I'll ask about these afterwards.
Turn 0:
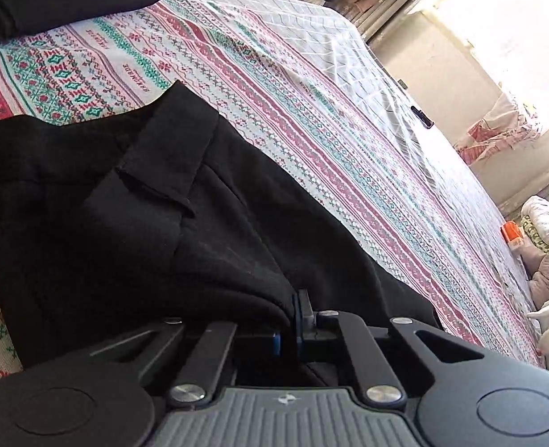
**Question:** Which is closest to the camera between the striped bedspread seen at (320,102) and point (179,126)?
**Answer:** point (179,126)

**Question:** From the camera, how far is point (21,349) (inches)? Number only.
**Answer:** 4.4

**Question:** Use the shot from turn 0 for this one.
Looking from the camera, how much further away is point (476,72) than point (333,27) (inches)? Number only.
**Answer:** 31.9

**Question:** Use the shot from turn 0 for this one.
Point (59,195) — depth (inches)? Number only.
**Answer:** 5.7

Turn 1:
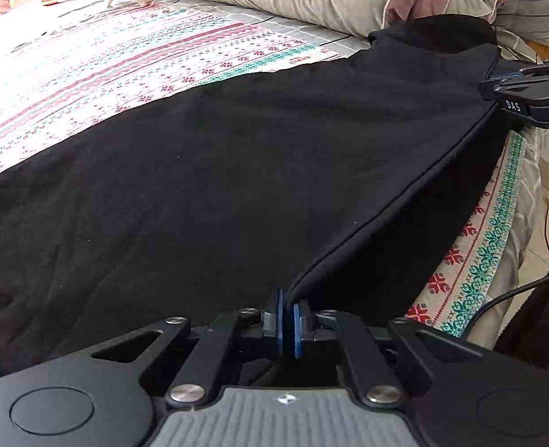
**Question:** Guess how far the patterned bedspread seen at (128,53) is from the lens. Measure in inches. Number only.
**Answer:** 15.2

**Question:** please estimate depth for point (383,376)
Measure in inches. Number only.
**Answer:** 2.5

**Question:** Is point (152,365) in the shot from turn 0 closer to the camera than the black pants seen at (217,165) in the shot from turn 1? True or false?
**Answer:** true

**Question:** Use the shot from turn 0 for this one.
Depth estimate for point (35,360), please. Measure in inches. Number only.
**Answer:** 4.5

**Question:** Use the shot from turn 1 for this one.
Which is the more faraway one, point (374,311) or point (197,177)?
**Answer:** point (197,177)

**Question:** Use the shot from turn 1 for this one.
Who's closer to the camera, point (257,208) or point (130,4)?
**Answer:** point (257,208)

